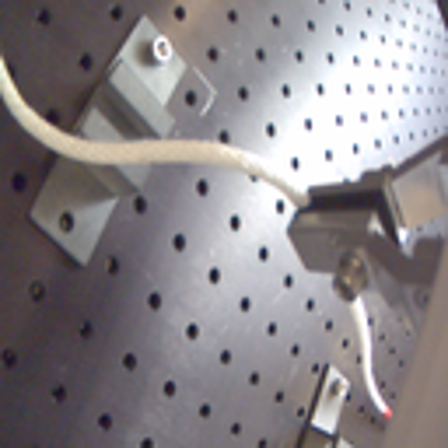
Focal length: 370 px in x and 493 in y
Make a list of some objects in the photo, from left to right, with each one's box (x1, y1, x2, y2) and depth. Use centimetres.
1. silver metal bracket: [32, 18, 217, 266]; 14.0 cm
2. metal screw: [150, 35, 172, 66]; 16.2 cm
3. silver metal bracket: [301, 364, 350, 448]; 23.4 cm

